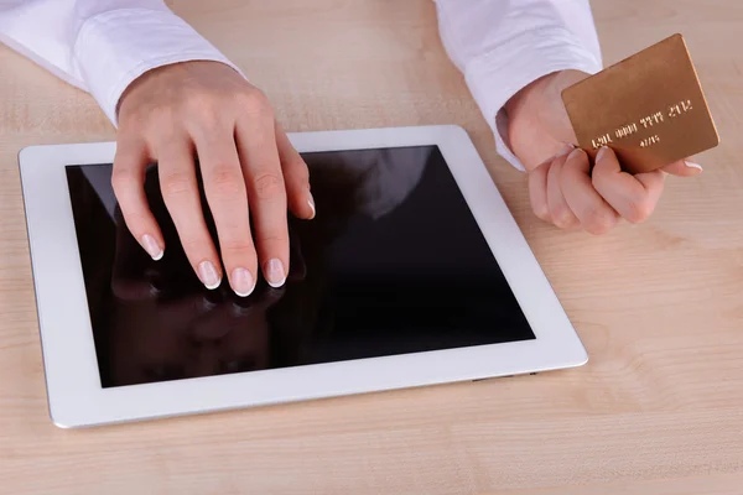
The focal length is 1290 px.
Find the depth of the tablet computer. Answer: 60.8 cm
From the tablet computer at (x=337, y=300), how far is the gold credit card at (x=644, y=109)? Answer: 16.7 cm
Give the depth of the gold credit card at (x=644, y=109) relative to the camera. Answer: 59.6 cm
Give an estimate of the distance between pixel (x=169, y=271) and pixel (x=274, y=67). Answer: 19.5 cm
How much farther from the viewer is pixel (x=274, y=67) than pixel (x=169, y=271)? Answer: 15.1 cm
